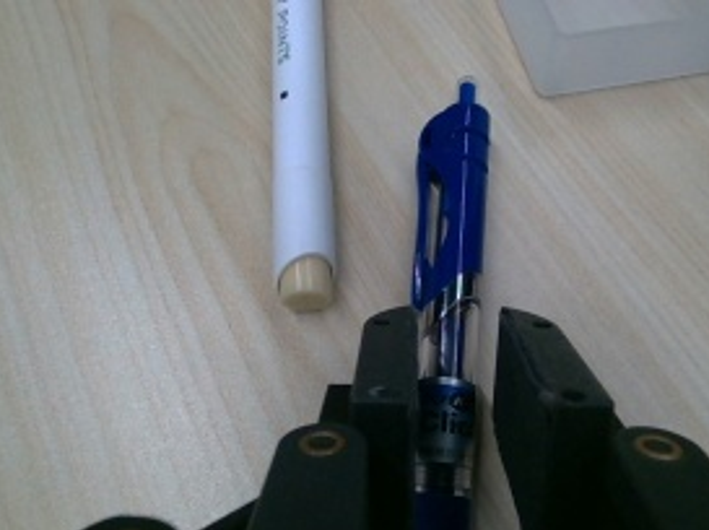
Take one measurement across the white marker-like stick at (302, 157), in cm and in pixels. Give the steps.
Physical size ≈ 1.2 cm
Edge pixels: (273, 157), (328, 157)
Size in the image = 328 - 273 = 55 px
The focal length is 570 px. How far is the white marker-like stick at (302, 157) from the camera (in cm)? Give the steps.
Distance = focal length * physical size / size in the image = 570 * 1.2 / 55 = 12.4 cm
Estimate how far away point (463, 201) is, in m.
0.099
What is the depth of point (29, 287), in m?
0.119
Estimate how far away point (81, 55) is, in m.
0.143
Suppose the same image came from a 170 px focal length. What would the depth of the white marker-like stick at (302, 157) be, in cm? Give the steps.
Distance = focal length * physical size / size in the image = 170 * 1.2 / 55 = 3.7 cm
